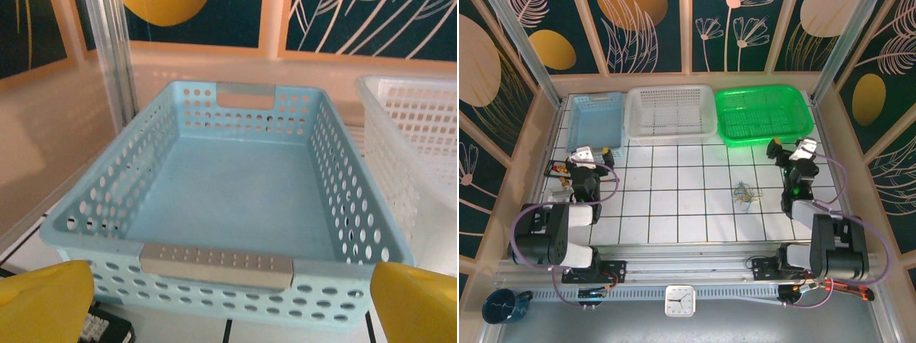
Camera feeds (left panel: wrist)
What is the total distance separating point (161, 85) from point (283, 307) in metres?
0.432

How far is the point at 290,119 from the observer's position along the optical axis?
0.390 m

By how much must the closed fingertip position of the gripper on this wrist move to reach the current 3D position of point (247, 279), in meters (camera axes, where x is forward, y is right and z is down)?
(0.054, 0.009, 0.022)

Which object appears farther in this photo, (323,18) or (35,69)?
(323,18)

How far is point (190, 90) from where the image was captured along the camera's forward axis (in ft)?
1.268

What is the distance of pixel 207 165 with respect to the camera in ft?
1.179

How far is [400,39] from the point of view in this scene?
0.395 meters

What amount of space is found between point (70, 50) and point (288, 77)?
325mm

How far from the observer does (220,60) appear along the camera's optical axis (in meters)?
0.460

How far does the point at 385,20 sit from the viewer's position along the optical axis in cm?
38.6

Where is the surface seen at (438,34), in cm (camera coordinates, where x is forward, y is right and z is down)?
(38.4, 29.0, -19.0)

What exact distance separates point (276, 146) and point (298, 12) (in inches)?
7.69

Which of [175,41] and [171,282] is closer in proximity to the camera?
[171,282]

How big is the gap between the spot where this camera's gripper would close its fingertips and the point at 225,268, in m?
0.052

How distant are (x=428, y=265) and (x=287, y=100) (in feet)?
0.808

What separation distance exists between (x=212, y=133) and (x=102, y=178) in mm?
222

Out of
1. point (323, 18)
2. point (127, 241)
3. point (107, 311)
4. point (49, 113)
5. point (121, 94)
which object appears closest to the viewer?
point (127, 241)

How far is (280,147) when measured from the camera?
0.395 meters

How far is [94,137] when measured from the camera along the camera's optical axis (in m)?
0.463

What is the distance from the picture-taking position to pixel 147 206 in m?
0.292

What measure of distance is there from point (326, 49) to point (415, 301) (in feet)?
1.386

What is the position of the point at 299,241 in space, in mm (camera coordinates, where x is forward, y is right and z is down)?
(258, 65, 63)

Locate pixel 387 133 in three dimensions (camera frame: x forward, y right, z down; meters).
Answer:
(0.230, 0.132, -0.033)

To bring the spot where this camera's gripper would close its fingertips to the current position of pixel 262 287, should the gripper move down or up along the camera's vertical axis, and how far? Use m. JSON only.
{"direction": "down", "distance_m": 0.032}

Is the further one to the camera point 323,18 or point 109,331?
point 323,18

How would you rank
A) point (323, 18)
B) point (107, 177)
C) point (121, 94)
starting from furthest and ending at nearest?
point (121, 94)
point (323, 18)
point (107, 177)

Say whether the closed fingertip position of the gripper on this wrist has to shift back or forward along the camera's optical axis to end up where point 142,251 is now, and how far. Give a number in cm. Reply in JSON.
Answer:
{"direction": "forward", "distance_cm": 5.5}
